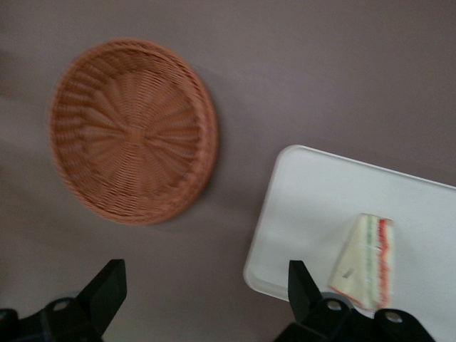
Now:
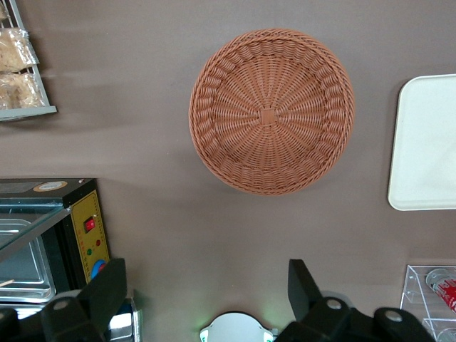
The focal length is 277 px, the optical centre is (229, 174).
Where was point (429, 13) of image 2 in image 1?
[324, 84]
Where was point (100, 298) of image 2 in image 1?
on the gripper
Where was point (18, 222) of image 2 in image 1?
out of view
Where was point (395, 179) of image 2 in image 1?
[258, 252]
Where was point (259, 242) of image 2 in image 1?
hidden
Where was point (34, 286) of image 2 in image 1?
out of view
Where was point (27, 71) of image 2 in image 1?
out of view
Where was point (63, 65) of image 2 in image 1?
out of view
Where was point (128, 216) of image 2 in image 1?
out of view
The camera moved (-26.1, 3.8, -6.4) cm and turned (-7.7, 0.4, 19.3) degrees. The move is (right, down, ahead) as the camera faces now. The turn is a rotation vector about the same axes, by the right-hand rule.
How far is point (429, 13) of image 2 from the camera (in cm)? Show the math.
Match in image 1: (324, 84)
Lens distortion: small
Corrected for the turn = (324, 84) rotated by (7.7, -0.4, -19.3) degrees = (284, 13)
Parallax in x = 284 − 429 = -145 px
Pixels from centre = 284 − 229 = 55 px
Depth = (focal length × move right − pixels from centre × move ahead) / parallax = (277 × (-26.1) − 55 × (-6.4)) / (-145) = (-7229.7 − (-352)) / (-145) = -6877.7 / (-145) = 47.4 cm
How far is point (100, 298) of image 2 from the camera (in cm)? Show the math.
Match in image 1: it moves with the camera, so can't triangulate
Depth ≈ 11.9 cm
